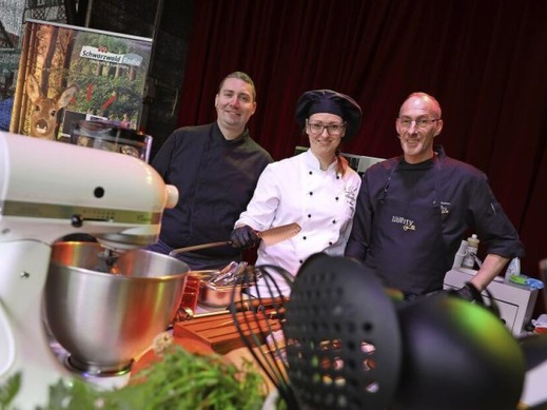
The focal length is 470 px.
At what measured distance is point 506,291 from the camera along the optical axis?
2.23 meters

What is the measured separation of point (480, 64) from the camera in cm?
266

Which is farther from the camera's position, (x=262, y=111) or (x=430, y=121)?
(x=262, y=111)

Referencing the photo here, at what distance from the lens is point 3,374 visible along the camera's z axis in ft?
2.02

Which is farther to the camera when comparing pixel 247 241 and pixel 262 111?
pixel 262 111

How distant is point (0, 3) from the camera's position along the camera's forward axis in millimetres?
3453

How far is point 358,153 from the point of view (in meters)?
3.13

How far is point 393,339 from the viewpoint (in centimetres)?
38

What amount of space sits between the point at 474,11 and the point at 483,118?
622 millimetres

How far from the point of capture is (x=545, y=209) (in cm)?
245

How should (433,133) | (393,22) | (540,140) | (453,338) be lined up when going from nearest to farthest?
(453,338)
(433,133)
(540,140)
(393,22)

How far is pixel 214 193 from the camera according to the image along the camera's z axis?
85.6 inches

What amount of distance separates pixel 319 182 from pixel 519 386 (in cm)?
157

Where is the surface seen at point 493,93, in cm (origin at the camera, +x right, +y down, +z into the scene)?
(122, -62, 259)

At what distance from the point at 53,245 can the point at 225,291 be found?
426 mm

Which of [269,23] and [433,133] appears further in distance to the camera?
[269,23]

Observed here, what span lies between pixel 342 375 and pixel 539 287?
223cm

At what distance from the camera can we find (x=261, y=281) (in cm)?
142

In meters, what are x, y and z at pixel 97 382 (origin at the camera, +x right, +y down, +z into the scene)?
(-0.25, 0.25, 0.69)

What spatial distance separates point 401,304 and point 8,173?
19.5 inches

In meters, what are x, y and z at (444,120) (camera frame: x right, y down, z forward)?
(1.00, -0.50, 2.75)

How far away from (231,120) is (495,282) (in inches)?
58.8

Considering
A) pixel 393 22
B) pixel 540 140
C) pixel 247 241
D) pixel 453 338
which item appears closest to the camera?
pixel 453 338
